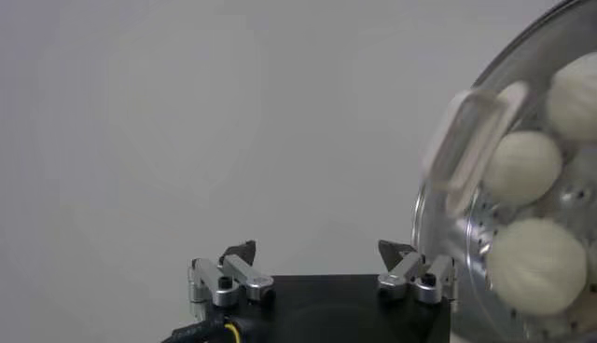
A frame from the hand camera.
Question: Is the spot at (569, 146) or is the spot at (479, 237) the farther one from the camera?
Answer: The spot at (479, 237) is further.

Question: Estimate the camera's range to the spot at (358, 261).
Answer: 0.575 metres, roughly.

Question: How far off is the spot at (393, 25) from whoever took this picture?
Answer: Roughly 0.534 metres from the viewpoint.

